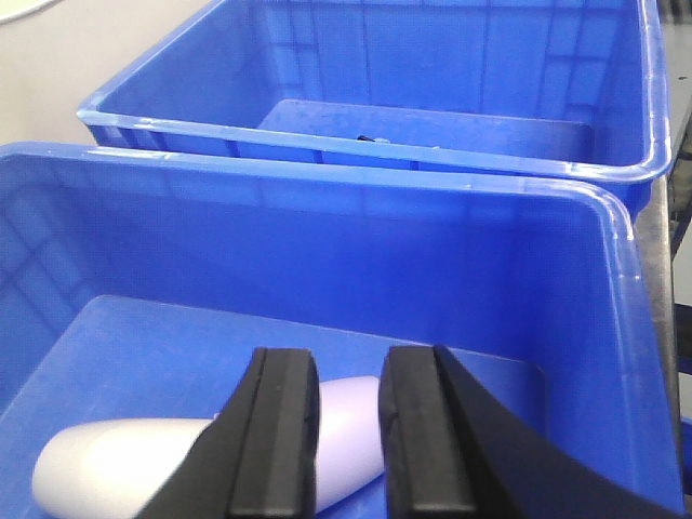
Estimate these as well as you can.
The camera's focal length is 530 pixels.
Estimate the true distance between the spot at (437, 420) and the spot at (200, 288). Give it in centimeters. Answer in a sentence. The real-world distance between the spot at (437, 420) and the spot at (200, 288) is approximately 37.5 cm.
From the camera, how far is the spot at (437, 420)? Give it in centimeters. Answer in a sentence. The distance between the lens and the spot at (437, 420) is 8.9 cm.
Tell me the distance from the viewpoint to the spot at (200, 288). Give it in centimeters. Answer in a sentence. Relative to the camera, the spot at (200, 288) sits at a depth of 43.9 cm.
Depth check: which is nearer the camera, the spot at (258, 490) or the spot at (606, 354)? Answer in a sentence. Looking at the spot at (258, 490) and the spot at (606, 354), what sits nearer the lens is the spot at (258, 490).
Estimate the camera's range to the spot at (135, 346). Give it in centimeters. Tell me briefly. The depth of the spot at (135, 346) is 44.2 cm.
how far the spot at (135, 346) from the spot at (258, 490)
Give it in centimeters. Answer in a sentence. Measured in 3D, the distance from the spot at (135, 346) to the spot at (258, 490) is 40.8 cm.
